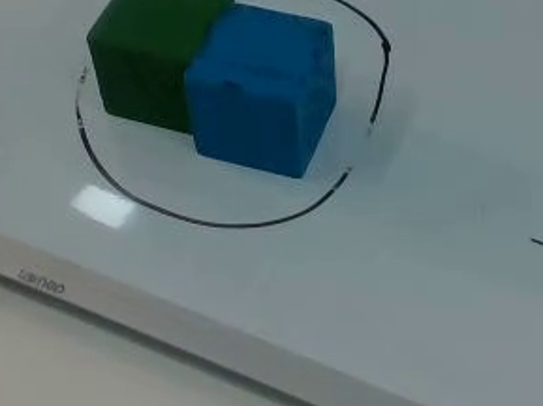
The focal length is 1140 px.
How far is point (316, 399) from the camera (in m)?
0.427
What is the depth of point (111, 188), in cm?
49.9
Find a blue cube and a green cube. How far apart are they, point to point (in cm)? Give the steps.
Blue cube: at (262, 76), depth ~ 46.3 cm
Green cube: at (153, 27), depth ~ 49.0 cm
Difference across the image ~ 5.3 cm
Depth difference = 49.0 - 46.3 = 2.7 cm
Straight-line distance = sqrt(difference across the image**2 + depth difference**2) = sqrt(5.3**2 + 2.7**2) = 5.9 cm
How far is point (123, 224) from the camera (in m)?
0.486
